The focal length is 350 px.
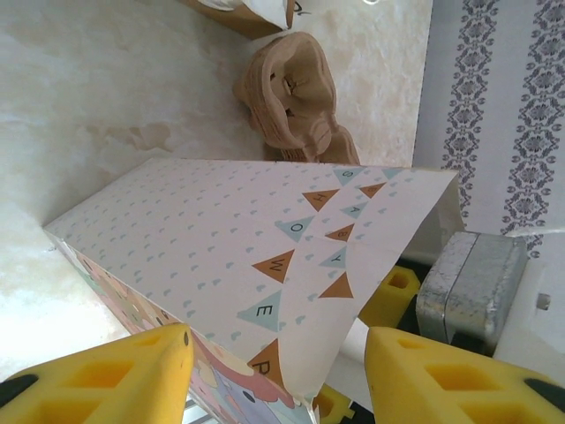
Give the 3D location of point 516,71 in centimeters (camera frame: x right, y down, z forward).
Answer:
(47.1, -28.1, 67.6)

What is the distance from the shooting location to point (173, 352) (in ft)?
0.260

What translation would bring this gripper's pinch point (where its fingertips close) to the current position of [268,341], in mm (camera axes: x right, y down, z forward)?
(-3, 6, 18)

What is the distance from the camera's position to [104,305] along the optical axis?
1.023 feet

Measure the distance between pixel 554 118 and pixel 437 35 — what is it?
12.15 inches

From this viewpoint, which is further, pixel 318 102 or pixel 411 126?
pixel 411 126

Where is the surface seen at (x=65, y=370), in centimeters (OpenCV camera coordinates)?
(-4.1, 3.0, 6.6)

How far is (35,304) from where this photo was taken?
0.897ft

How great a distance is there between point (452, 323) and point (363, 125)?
1.726 ft

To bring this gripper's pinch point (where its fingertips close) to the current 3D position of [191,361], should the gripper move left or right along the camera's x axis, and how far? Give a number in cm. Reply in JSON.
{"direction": "left", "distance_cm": 2.4}

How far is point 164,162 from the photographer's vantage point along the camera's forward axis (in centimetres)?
29.4

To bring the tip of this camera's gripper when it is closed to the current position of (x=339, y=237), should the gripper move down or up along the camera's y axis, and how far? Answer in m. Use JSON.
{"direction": "up", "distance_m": 0.025}

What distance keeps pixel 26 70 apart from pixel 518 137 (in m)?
0.780

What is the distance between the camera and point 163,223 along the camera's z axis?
0.207 m

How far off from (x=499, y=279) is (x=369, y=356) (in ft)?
0.160

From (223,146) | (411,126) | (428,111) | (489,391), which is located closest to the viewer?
(489,391)

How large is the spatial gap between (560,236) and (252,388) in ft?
2.390

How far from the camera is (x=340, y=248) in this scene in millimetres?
133

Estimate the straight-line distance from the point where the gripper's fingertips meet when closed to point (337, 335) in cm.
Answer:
2.2

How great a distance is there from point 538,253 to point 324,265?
70.3 cm

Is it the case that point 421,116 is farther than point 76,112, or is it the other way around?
point 421,116

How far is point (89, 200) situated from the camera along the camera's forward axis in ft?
0.929

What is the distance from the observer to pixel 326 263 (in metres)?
0.129

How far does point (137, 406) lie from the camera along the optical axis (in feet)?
0.198

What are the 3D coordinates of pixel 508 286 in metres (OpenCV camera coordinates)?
(0.070, 0.022, 0.103)

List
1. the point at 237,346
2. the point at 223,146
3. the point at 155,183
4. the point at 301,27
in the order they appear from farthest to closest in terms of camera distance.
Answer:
the point at 301,27
the point at 223,146
the point at 155,183
the point at 237,346
